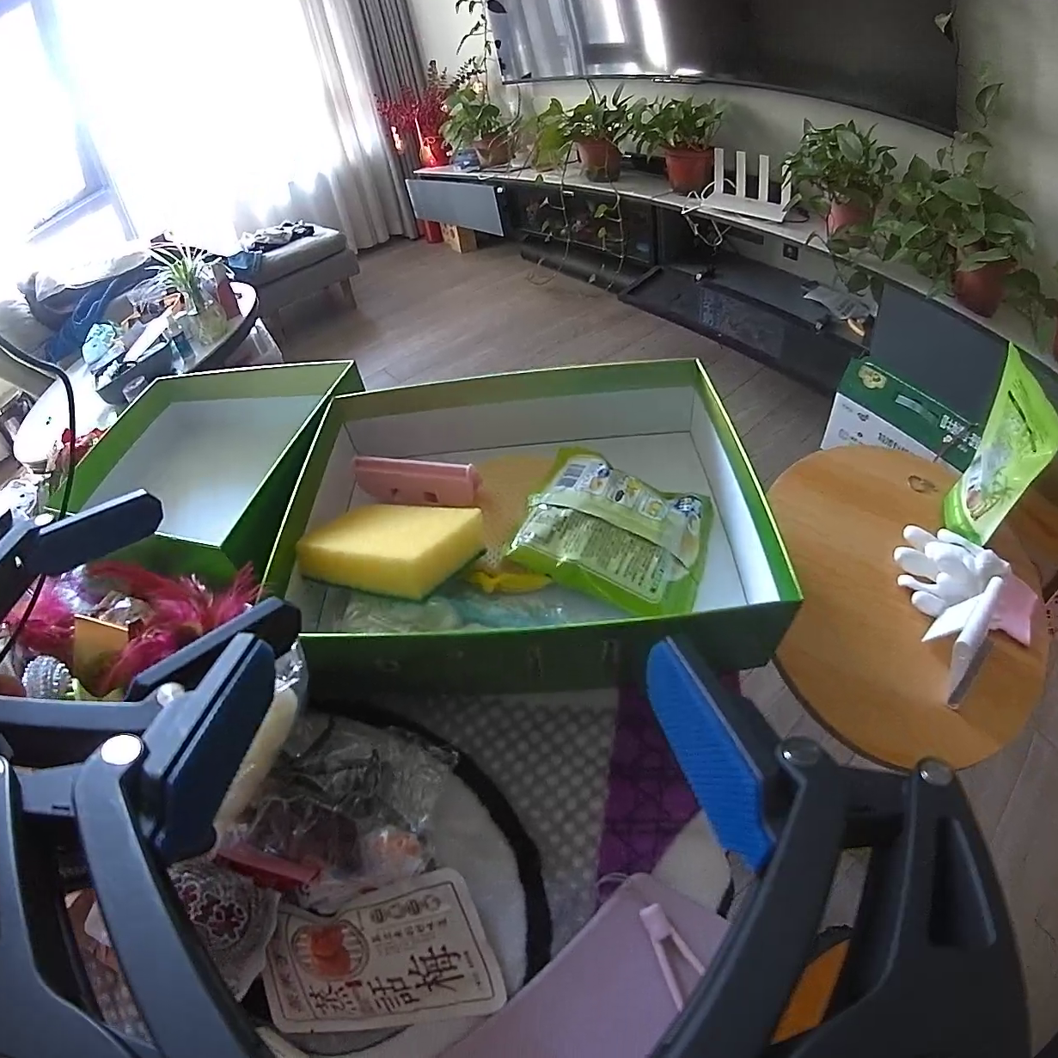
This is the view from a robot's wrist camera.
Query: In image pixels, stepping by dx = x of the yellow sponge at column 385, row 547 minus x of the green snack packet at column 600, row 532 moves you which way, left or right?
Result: left
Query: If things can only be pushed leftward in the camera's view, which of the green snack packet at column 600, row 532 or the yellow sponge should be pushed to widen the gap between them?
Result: the yellow sponge
